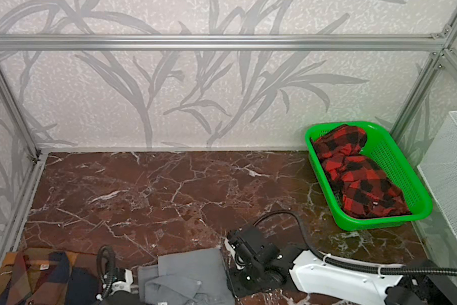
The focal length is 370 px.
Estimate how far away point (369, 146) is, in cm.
121.3
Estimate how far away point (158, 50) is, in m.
1.015
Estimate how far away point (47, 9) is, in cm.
92.6
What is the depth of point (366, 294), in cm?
52.9
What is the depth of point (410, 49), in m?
1.010
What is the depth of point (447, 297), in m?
0.481
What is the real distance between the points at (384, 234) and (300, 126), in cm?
42.2
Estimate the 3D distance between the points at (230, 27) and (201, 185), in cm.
46.0
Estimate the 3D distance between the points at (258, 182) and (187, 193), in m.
0.228
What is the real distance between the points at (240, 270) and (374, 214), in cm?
45.2
